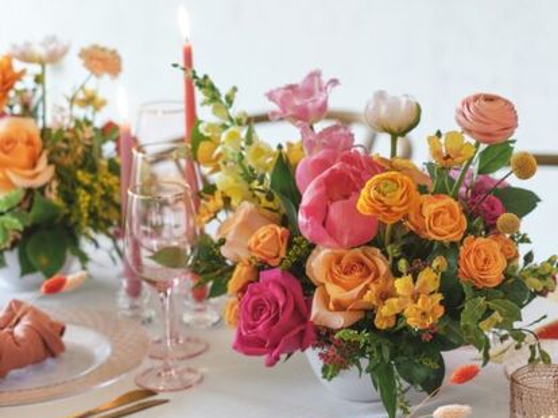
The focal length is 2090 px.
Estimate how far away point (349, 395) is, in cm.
216.4
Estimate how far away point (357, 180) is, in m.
2.079
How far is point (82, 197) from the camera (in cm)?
255.0
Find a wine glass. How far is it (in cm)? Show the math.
Pixel: (162, 264)
Edge pixels: (157, 181), (170, 389)
Span in the image = √((170 − 157)² + (389 − 181)²) = 208 px
True span ≈ 21.9 cm
Depth = focal length × true span ÷ span in the image = 2090 × 21.9 ÷ 208 = 220.1 cm
